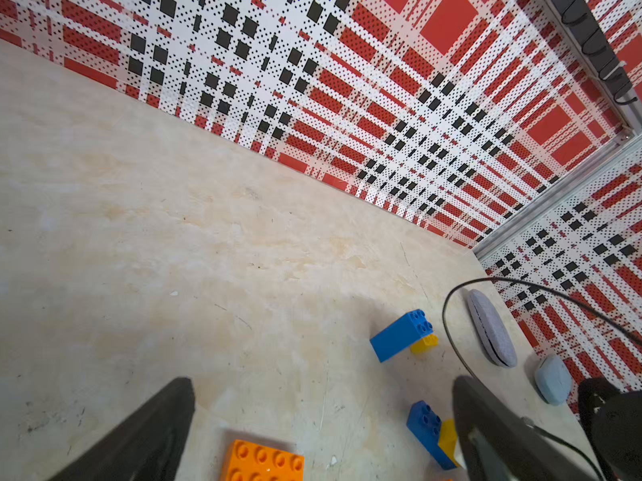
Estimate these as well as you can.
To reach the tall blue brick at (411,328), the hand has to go right.
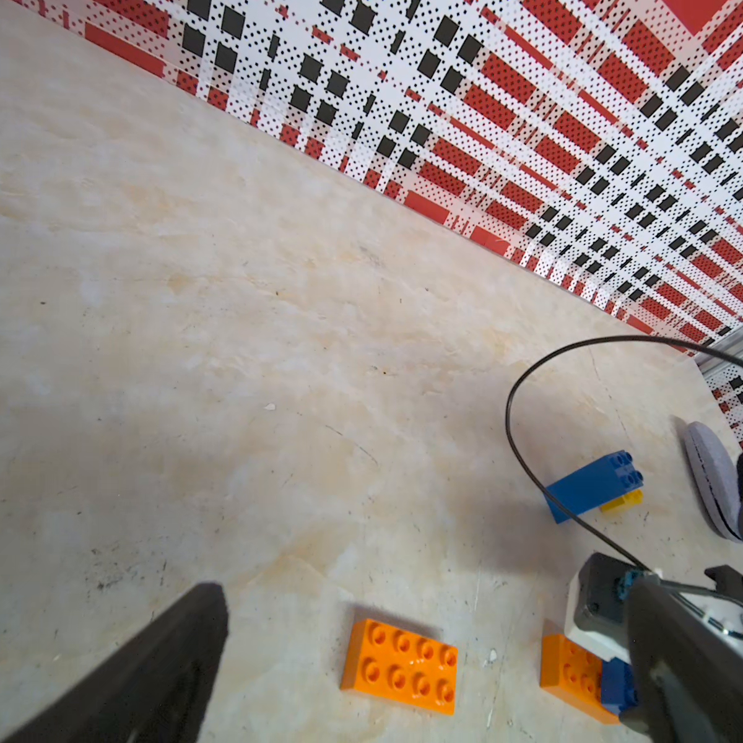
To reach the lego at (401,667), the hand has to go left.
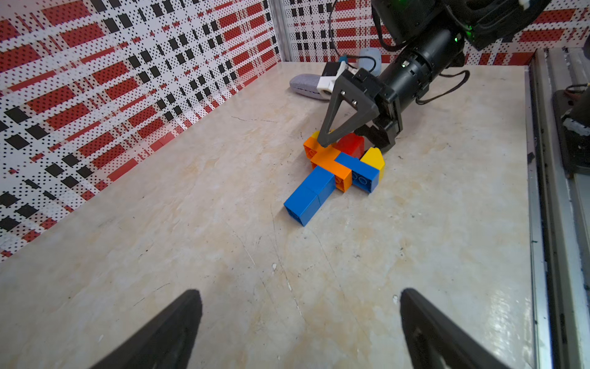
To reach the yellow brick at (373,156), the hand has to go right.
